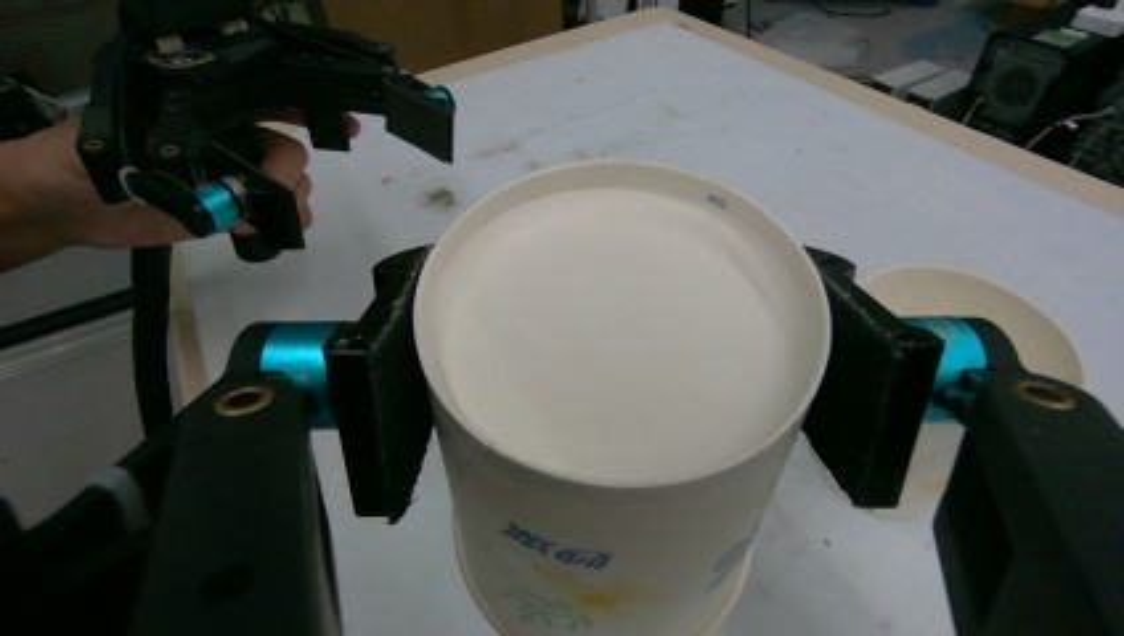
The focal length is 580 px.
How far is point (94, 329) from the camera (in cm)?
123.2
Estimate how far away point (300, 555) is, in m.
0.048
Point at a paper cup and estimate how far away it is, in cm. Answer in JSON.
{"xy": [621, 324], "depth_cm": 8.3}
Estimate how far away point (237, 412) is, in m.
0.065
